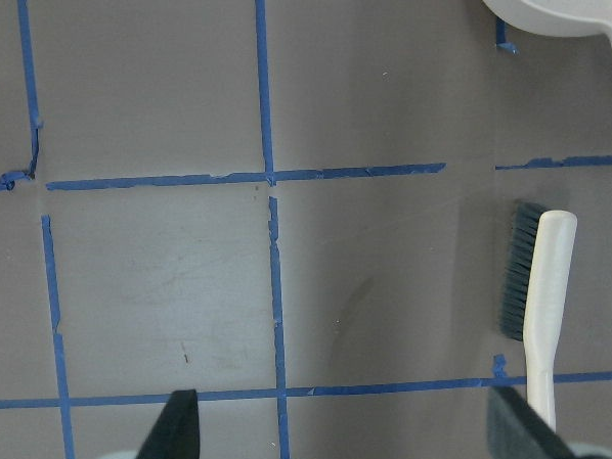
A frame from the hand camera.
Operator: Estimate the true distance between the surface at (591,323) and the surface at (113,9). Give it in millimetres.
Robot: 604 millimetres
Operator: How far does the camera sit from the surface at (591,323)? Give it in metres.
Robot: 0.521 metres
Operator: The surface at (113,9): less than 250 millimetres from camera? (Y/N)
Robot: N
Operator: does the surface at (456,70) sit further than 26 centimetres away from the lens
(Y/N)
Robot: Y
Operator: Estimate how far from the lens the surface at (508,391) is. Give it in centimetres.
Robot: 14.0 centimetres
